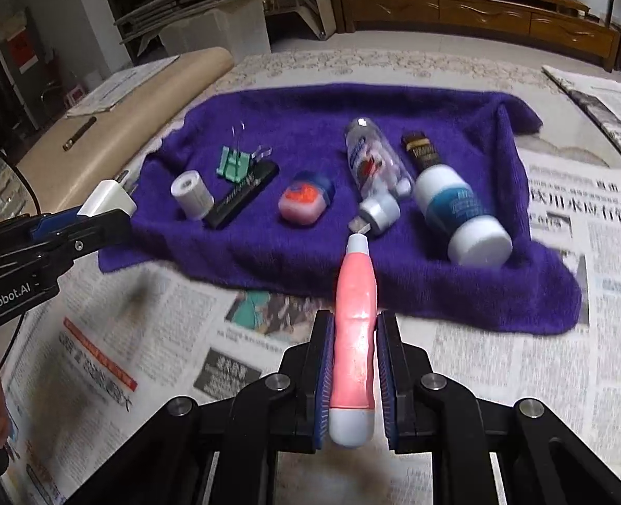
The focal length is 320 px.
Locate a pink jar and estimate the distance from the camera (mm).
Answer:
(305, 198), 226 mm

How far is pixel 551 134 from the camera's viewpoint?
0.25 m

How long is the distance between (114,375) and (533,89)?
0.55 metres

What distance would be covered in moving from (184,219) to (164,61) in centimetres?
48.3

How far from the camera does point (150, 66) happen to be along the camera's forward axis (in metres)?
0.54

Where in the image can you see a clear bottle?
[375, 164]

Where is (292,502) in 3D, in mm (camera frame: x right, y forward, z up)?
(-15, 134, -134)

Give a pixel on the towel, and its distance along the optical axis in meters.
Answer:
(297, 258), 0.183 meters

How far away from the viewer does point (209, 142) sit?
13.35 inches

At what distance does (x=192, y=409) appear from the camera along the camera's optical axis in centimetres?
6.7

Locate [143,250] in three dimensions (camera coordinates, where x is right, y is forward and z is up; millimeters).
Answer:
(-147, 254, 0)

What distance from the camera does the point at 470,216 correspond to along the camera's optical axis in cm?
15.7

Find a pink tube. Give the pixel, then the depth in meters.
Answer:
[355,316], 0.116 meters

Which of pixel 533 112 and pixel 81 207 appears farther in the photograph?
pixel 533 112

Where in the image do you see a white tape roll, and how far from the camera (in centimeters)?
[193,195], 25.4 centimeters

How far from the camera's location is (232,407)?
2.72 inches

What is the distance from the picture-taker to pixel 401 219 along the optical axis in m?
0.22

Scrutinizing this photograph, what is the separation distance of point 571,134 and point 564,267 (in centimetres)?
21.3

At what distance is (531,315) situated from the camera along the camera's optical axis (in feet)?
0.50

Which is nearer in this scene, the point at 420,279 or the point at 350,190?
the point at 420,279

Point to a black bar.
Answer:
[243, 193]

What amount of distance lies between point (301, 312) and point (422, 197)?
0.350ft

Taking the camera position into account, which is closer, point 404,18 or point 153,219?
point 153,219
